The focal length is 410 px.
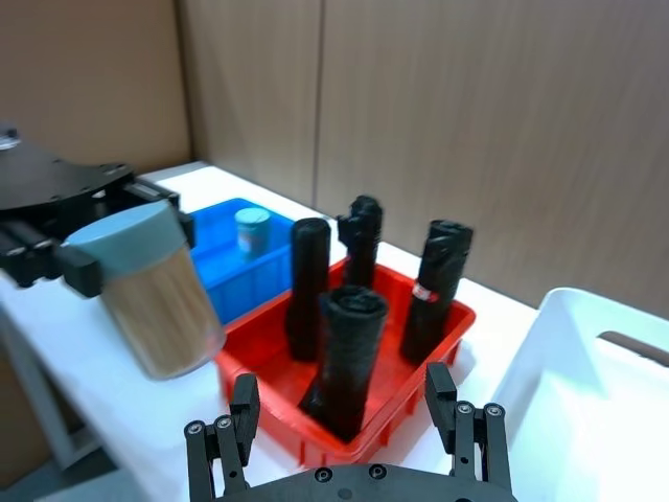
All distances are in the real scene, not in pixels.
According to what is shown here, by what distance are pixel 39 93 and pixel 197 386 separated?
0.626m

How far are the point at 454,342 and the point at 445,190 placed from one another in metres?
0.274

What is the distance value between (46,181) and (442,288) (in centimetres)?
34.6

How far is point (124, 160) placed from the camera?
87.6 cm

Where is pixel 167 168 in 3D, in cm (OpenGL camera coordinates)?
(-38.1, 19.2, -94.7)

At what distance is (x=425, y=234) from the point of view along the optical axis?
0.663 m

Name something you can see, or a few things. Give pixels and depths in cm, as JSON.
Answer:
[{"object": "held tub", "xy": [158, 288], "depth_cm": 18.9}]

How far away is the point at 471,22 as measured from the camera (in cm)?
50.5

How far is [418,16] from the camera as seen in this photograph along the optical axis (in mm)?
545

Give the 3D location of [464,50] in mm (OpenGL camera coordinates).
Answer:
(169, 257, -523)

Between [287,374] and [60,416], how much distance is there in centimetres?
78.0

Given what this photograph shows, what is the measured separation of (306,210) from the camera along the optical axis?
0.807 metres

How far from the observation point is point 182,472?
0.350 meters

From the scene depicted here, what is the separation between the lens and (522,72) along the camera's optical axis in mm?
488

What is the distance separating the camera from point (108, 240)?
0.175 metres

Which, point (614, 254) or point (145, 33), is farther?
point (145, 33)

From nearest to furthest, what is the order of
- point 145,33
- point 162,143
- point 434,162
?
1. point 434,162
2. point 145,33
3. point 162,143

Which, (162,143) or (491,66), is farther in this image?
(162,143)
